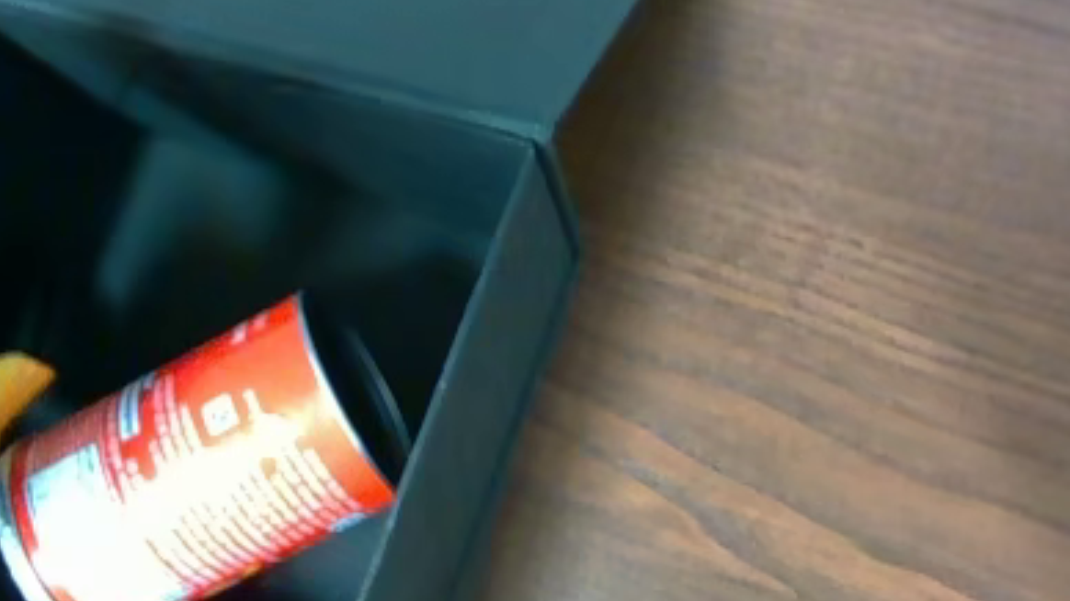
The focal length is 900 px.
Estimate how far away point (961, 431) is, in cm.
26.2
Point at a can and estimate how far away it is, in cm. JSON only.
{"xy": [235, 459], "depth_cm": 23.2}
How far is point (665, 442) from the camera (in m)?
0.279
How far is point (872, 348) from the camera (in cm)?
27.2
